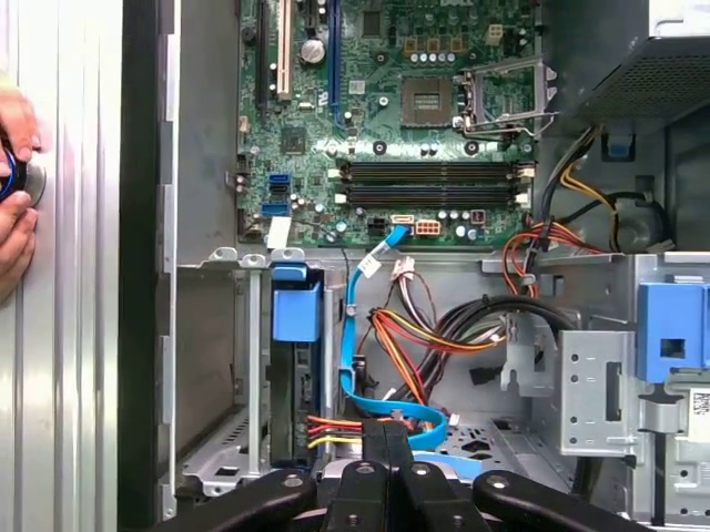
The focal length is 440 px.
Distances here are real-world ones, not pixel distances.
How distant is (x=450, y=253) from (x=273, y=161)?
0.171m

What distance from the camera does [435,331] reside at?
1.093 ft

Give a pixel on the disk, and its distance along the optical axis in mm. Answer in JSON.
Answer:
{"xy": [294, 378], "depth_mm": 234}

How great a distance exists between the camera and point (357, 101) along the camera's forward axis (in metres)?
0.370

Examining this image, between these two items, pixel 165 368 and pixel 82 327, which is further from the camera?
pixel 82 327

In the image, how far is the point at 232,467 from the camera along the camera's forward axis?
0.816 ft

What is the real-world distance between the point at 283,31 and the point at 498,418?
0.374m

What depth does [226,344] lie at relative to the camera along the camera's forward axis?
1.204ft

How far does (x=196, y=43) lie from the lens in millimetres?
306

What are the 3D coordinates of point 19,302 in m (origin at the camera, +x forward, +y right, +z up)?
(0.411, -0.318, -0.029)

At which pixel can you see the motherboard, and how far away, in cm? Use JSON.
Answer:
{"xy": [389, 121], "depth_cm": 36.8}

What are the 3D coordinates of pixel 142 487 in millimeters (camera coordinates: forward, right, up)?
(218, -107, -108)

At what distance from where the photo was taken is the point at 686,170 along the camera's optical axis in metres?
0.331

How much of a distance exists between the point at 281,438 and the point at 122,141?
173 millimetres

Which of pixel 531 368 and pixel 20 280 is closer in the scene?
pixel 531 368

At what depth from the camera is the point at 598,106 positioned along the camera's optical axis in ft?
0.995

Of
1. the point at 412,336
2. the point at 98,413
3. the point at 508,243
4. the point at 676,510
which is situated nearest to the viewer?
the point at 676,510

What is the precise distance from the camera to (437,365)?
319mm

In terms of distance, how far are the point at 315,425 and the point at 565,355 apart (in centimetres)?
13.0
